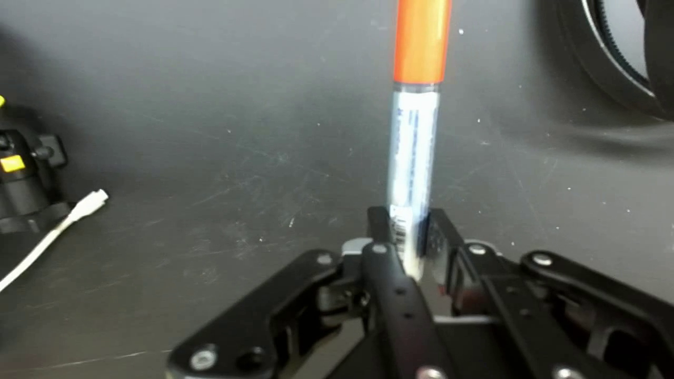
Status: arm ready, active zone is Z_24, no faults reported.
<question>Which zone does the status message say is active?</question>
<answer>The active zone is Z_24.</answer>
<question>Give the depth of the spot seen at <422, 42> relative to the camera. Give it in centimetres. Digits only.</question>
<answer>13.5</answer>
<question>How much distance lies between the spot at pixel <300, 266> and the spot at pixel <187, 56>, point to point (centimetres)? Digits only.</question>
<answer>20.6</answer>
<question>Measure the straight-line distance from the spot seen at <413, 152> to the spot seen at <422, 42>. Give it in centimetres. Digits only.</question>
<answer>4.0</answer>
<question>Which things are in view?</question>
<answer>black gripper, orange-ended marker, white cable, black ring-shaped object, black device with an orange patch</answer>
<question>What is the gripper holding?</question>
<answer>a marker-like tube with an orange end</answer>
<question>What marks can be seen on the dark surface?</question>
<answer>light scratches and small white specks</answer>
